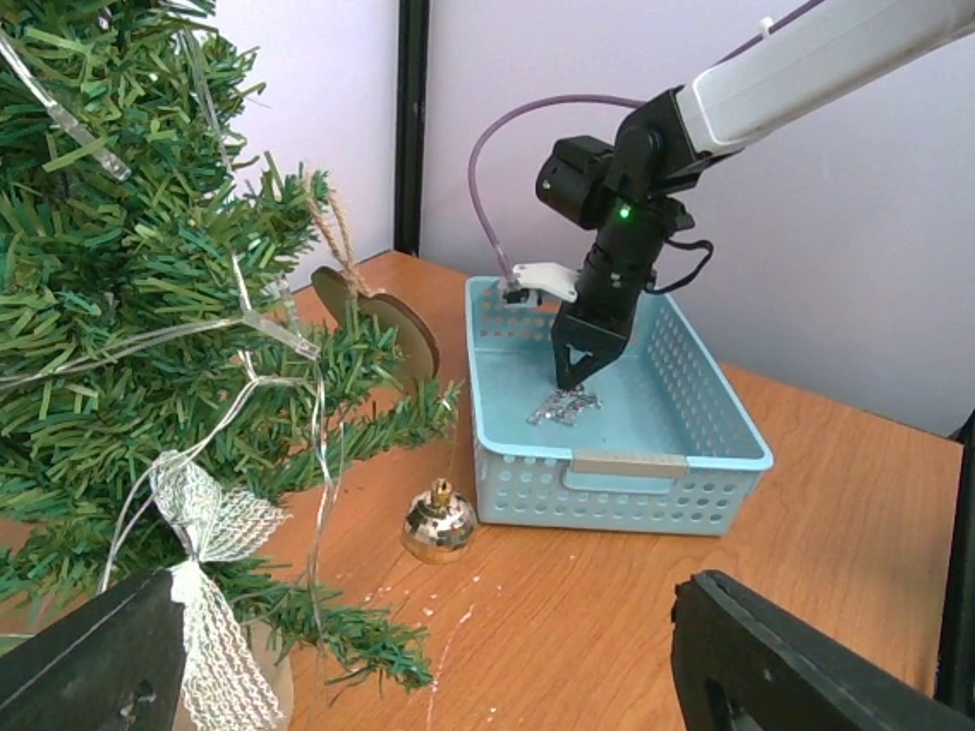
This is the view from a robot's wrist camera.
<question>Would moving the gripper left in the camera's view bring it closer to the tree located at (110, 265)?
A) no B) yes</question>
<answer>B</answer>
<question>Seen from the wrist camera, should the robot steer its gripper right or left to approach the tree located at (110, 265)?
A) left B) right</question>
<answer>A</answer>
